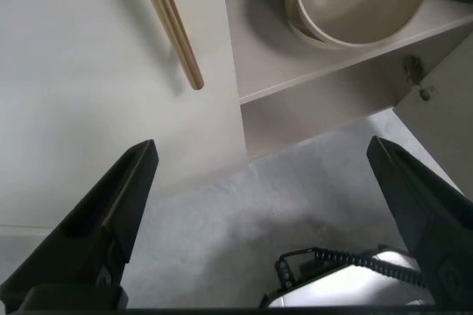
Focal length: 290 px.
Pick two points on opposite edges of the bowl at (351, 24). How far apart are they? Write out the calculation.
Actual span ~ 14.8 cm
Endpoints: (290, 24), (406, 24)
Span in the image = 406 - 290 = 116 px
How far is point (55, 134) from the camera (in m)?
0.270
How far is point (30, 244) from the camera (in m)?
0.508
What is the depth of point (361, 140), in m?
0.801
